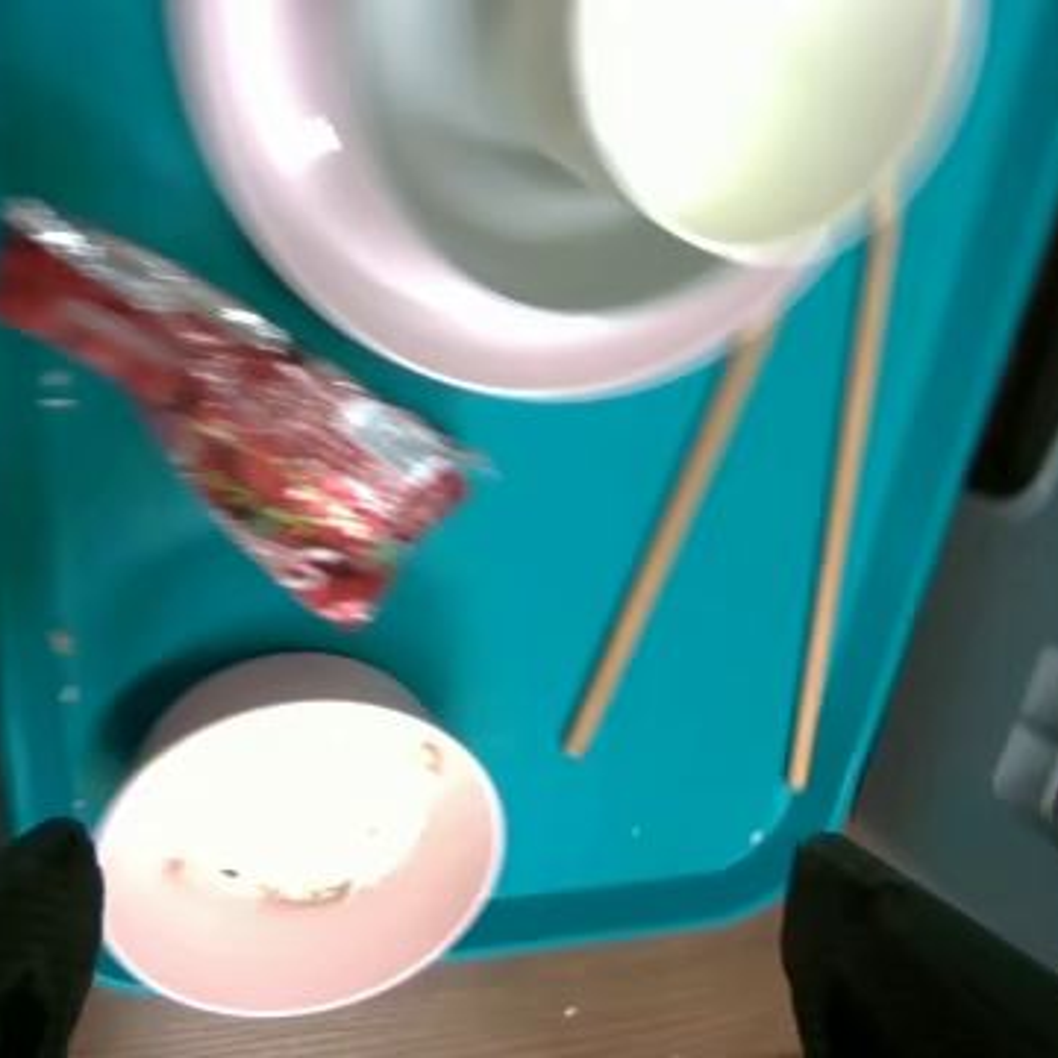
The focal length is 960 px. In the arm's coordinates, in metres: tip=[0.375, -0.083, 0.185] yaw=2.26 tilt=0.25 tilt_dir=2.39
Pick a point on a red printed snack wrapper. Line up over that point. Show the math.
Red printed snack wrapper: pixel (321, 471)
Going straight down, the gripper lands at: (279, 396)
Error right in the image ≈ 0.010 m
Error up in the image ≈ -0.021 m
Image right, in the arm's axes = (cos(yaw), sin(yaw)) = (cos(2.26), sin(2.26)) = (-0.636, 0.772)
Image up, in the arm's axes = (-sin(yaw), cos(yaw)) = (-0.772, -0.636)
Move = error right × image right + error up × image up = 0.010 × (-0.636, 0.772) + (-0.021) × (-0.772, -0.636) = (0.010, 0.021) m
New position = tip + move = (0.375, -0.083) + (0.010, 0.021) = (0.385, -0.062) m
Length of the move = √(0.010² + 0.021²) = 0.023 m
Already lined up (within 0.02 m)? 0.023 ≥ 0.02, so no
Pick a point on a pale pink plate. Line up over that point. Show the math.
Pale pink plate: pixel (263, 48)
Going straight down, the gripper lands at: (279, 396)
Error right in the image ≈ 0.001 m
Error up in the image ≈ 0.081 m
Image right, in the arm's axes = (cos(yaw), sin(yaw)) = (cos(2.26), sin(2.26)) = (-0.636, 0.772)
Image up, in the arm's axes = (-sin(yaw), cos(yaw)) = (-0.772, -0.636)
Move = error right × image right + error up × image up = 0.001 × (-0.636, 0.772) + 0.081 × (-0.772, -0.636) = (-0.063, -0.051) m
New position = tip + move = (0.375, -0.083) + (-0.063, -0.051) = (0.312, -0.134) m
Length of the move = √((-0.063)² + (-0.051)²) = 0.081 m
Already lined up (within 0.02 m)? 0.081 ≥ 0.02, so no
